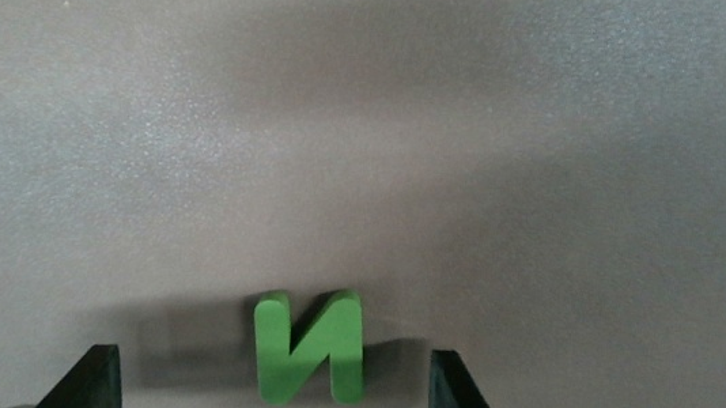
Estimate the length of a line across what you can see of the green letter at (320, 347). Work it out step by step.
True span ≈ 3.0 cm
Opposite edges: (256, 347), (362, 347)
Span in the image = 362 - 256 = 106 px
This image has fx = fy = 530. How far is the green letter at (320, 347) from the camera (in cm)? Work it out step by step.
Distance = focal length · true span / span in the image = 530 · 3.0 / 106 = 15.0 cm
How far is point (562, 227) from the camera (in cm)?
14.6
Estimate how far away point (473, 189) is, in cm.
14.5
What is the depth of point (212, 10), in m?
0.140
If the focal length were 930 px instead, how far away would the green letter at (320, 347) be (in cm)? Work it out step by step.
Distance = focal length · true span / span in the image = 930 · 3.0 / 106 = 26.3 cm
